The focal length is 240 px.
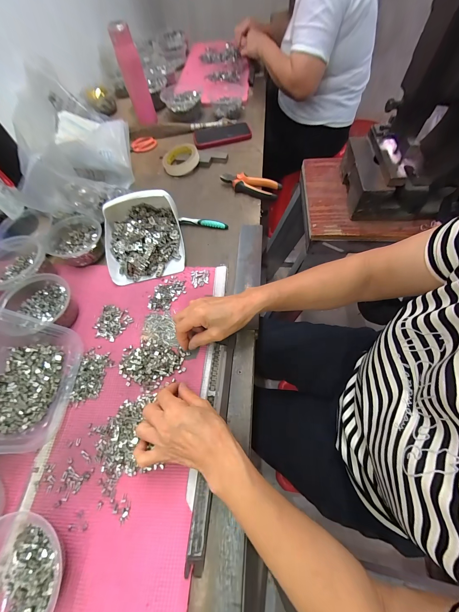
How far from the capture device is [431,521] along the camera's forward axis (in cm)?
19.3

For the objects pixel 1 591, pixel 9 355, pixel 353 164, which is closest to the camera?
pixel 1 591

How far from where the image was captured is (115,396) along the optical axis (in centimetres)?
37.0

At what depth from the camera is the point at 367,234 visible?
54.2 centimetres

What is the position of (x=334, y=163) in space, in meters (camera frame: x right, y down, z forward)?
(0.295, -0.398, 0.666)

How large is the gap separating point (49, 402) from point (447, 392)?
0.494 meters

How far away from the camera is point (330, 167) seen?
663 millimetres

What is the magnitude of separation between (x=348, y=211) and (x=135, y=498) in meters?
0.679

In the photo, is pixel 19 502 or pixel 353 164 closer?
pixel 19 502

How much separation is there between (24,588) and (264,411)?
43.6 centimetres

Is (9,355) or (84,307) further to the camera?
(84,307)

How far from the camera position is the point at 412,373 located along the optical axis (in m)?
0.277

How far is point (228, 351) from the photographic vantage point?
386 millimetres

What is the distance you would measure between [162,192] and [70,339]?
32.1cm

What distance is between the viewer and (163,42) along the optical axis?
108.0 centimetres

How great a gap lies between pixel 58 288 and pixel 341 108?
112.8 centimetres

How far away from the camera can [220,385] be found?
36.0 cm

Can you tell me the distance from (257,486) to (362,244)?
54.0 centimetres

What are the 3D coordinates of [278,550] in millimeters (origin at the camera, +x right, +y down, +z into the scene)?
(47, 235, 230)

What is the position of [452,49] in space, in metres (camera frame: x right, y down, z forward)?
(0.330, -0.379, 0.352)

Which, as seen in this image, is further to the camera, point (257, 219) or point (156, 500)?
point (257, 219)

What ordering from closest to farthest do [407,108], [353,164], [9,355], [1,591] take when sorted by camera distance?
[1,591] → [9,355] → [407,108] → [353,164]

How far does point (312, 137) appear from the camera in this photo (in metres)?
0.978
